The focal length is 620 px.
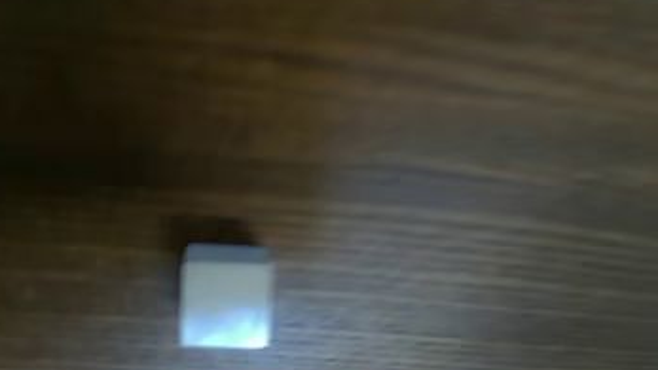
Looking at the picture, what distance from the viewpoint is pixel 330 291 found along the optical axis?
20.9 cm

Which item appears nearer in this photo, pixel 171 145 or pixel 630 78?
pixel 171 145

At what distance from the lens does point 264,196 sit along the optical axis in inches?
7.94

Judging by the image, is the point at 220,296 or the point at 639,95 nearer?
the point at 220,296

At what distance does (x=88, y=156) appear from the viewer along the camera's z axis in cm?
19.0

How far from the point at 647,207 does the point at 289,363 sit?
0.138m

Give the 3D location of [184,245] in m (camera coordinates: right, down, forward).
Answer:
(-0.048, 0.020, 0.198)

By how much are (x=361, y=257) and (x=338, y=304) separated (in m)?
0.018

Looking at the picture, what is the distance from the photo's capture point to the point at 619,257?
0.748ft

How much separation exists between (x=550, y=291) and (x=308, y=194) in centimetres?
9.4

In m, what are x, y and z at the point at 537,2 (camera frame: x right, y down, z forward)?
(0.068, -0.060, 0.214)

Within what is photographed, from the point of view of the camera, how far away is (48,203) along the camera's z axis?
0.189 metres

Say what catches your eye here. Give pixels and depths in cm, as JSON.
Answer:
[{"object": "white cube", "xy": [224, 295], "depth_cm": 18.4}]

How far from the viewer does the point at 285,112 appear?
20.1 centimetres

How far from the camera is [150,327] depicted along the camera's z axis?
198 mm

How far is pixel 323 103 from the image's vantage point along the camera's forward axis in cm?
20.3

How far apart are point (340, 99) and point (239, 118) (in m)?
0.033
